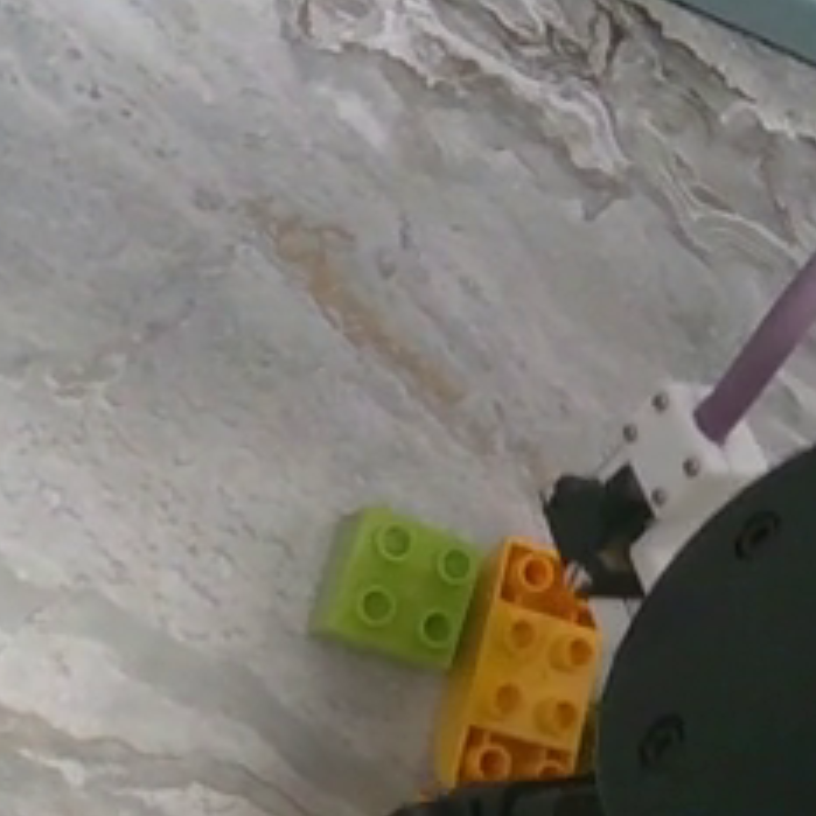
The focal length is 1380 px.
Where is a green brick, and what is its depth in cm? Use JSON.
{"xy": [404, 576], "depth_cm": 32.8}
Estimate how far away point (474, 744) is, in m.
0.332
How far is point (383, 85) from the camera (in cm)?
35.8
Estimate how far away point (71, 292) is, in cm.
32.1
